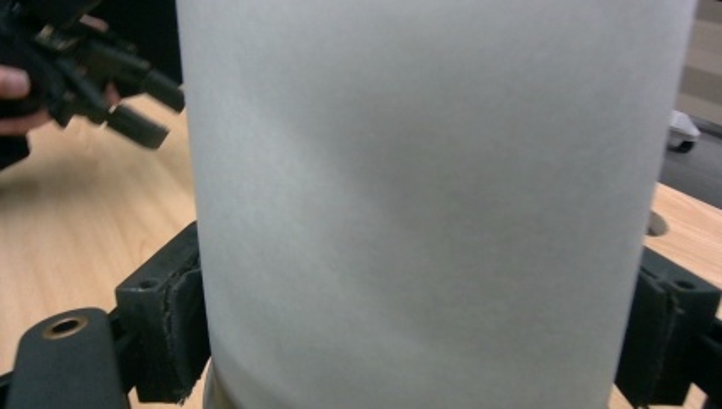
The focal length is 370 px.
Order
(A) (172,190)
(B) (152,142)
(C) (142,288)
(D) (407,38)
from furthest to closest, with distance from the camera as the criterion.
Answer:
(A) (172,190)
(B) (152,142)
(C) (142,288)
(D) (407,38)

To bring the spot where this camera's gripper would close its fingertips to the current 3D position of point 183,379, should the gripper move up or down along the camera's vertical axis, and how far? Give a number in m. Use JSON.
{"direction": "down", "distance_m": 0.026}

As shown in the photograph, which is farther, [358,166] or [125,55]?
[125,55]

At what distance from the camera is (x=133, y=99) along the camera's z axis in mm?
512

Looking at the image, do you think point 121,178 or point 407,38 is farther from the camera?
point 121,178

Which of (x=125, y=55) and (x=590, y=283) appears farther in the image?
(x=125, y=55)

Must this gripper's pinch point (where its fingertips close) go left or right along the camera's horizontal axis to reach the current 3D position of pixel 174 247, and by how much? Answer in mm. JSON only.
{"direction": "left", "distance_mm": 46}

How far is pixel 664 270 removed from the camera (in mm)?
67

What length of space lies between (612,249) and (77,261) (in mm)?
362

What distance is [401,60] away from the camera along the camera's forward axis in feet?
0.129

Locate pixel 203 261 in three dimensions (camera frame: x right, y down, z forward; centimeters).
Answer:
(-2.8, 1.0, 6.5)

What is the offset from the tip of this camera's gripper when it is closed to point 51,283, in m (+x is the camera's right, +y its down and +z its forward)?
(-0.243, 0.054, 0.167)

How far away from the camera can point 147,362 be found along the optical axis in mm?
66

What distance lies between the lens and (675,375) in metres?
0.066

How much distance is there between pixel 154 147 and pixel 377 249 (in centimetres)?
31.9

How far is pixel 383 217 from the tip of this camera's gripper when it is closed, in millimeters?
68

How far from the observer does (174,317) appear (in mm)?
65

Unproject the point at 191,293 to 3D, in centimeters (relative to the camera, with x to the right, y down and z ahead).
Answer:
(-3.2, 1.7, 6.9)

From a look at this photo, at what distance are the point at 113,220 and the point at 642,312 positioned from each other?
382mm

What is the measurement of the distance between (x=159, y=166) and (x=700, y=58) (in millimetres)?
1425

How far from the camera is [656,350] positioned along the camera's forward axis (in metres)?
0.066

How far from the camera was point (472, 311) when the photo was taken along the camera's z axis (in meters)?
0.048

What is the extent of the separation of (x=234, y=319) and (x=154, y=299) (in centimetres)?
1.5

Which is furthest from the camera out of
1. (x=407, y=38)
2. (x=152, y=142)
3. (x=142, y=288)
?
(x=152, y=142)

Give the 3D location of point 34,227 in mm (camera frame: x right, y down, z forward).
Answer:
(-284, 21, 321)

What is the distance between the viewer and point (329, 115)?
0.141 feet

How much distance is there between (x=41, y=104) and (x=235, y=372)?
32.1 cm
